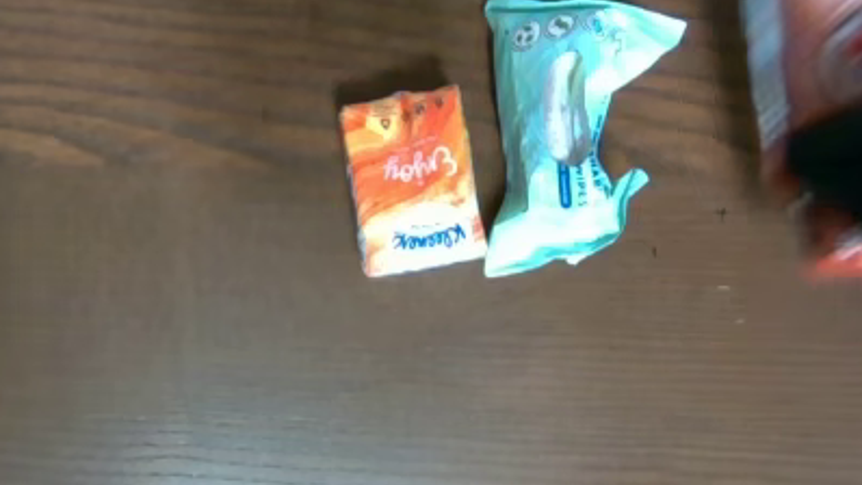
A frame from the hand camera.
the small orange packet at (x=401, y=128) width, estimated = 4.9 cm
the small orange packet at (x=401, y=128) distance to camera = 29.5 cm
